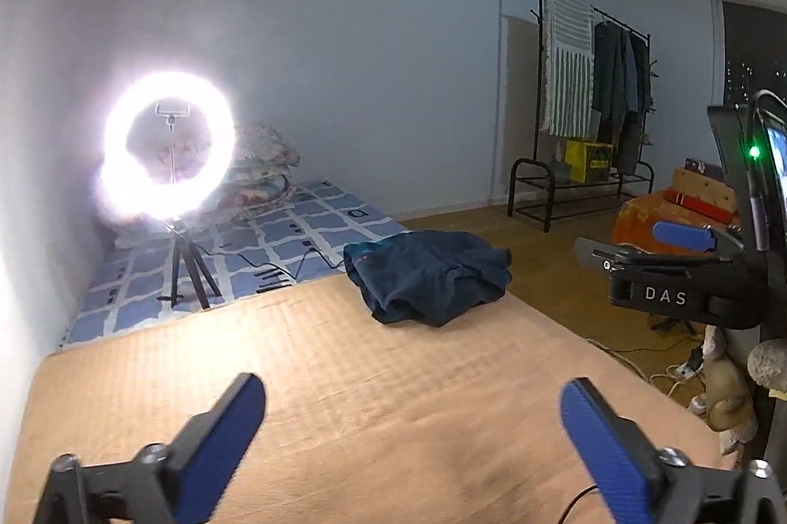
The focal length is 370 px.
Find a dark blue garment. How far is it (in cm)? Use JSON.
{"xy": [432, 278], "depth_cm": 66.4}
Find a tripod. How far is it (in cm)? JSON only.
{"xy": [172, 151], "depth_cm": 58.1}
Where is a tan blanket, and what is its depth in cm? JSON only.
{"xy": [350, 434], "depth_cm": 45.0}
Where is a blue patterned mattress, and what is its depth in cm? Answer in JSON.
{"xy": [267, 251], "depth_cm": 101.1}
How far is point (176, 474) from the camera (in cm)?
6.3
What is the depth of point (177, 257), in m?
0.663
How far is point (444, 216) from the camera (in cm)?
229.6
